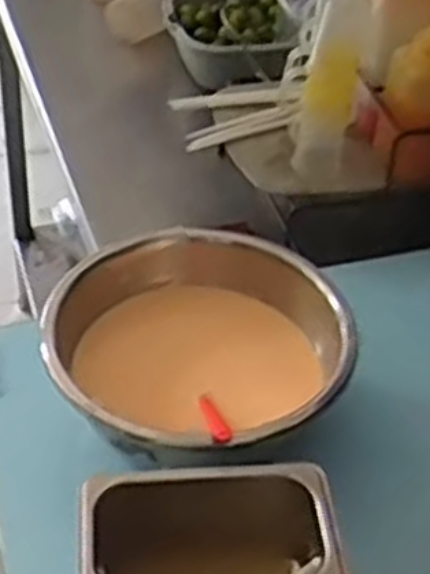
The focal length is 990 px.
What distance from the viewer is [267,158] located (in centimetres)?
106.5

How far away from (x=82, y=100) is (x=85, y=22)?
0.478ft

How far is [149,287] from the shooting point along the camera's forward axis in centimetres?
87.2

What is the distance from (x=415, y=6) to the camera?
1.016 meters

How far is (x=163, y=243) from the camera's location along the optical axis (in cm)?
83.6

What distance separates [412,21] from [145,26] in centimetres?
47.8

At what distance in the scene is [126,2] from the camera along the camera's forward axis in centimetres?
140.3

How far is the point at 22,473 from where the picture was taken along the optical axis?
0.764 m

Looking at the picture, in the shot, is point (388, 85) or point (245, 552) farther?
point (388, 85)

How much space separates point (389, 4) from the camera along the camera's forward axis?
1024mm

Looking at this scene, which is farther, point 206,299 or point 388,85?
point 388,85

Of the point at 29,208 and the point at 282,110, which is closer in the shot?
the point at 282,110

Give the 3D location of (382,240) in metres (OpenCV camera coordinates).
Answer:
(0.183, -0.051, 1.077)

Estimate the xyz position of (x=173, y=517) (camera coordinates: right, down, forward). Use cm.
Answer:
(-3.1, 17.1, 74.2)

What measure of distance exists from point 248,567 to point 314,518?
71 mm

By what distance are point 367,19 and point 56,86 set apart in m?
0.835

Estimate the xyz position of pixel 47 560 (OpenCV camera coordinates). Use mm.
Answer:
(-121, 197, 718)

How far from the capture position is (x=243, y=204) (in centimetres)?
119.3

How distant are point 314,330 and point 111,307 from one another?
18.2 centimetres

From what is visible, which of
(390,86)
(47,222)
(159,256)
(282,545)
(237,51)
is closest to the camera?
(282,545)

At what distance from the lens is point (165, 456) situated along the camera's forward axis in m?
0.742

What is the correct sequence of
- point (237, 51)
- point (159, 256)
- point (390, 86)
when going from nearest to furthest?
point (159, 256)
point (390, 86)
point (237, 51)

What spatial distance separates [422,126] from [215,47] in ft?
1.178
